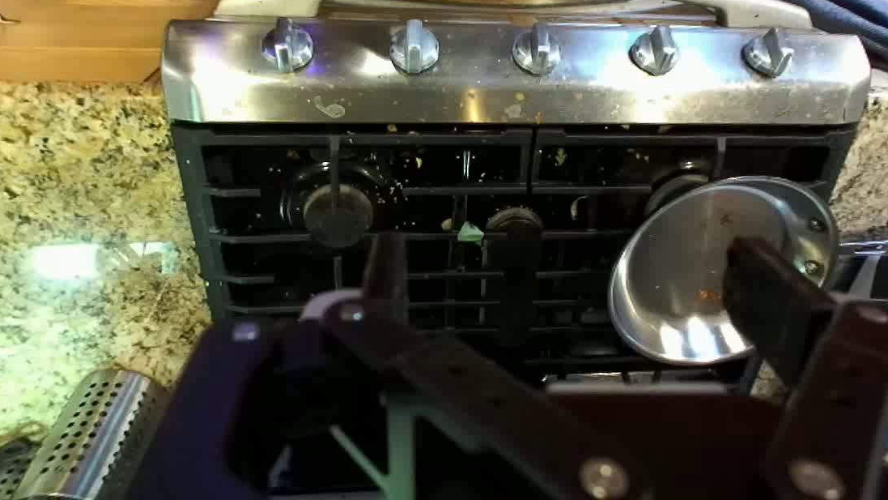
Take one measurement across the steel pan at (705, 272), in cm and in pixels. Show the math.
Physical size ≈ 27.0 cm
Edges: (631, 346), (803, 190)
Size in the image = √((803 − 631)² + (346 − 190)²) = 232 px
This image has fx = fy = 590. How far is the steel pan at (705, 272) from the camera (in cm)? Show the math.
Depth = focal length × physical size / size in the image = 590 × 27.0 / 232 = 68.7 cm
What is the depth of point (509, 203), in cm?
70.5
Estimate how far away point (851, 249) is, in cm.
76.0
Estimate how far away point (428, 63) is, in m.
0.602
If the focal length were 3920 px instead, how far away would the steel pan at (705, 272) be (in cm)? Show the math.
Depth = focal length × physical size / size in the image = 3920 × 27.0 / 232 = 456.2 cm
